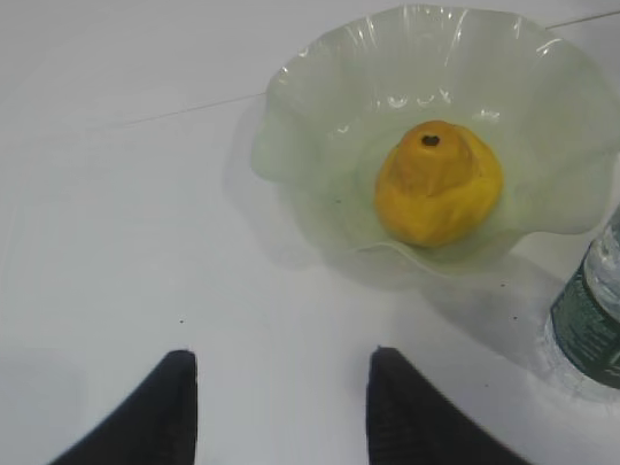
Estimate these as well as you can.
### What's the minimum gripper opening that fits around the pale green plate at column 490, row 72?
roughly 8.2 inches

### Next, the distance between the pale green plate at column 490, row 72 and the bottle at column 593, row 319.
roughly 8.4 inches

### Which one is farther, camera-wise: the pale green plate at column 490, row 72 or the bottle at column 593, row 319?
the pale green plate

